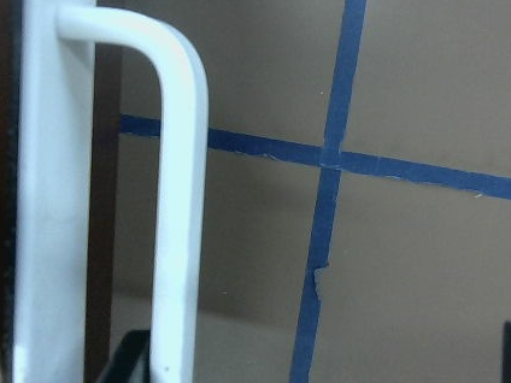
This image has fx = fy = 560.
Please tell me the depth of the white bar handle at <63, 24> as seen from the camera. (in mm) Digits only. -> 128
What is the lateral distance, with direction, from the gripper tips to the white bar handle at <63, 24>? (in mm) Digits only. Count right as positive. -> -63
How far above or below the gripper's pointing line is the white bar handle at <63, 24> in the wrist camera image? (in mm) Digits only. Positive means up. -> +87
